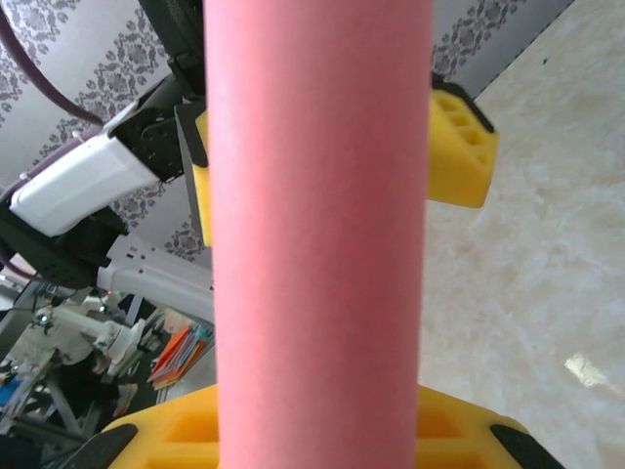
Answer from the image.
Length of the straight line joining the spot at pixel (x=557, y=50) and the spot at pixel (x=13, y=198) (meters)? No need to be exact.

0.76 meters

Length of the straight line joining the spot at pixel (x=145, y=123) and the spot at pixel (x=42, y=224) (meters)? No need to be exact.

0.22 meters

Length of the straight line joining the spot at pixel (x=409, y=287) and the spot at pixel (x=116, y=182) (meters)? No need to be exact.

0.35 meters

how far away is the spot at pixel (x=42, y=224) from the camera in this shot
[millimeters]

408 millimeters

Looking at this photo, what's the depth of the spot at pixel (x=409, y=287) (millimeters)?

52 millimeters

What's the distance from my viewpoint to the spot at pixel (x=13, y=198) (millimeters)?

394 millimeters

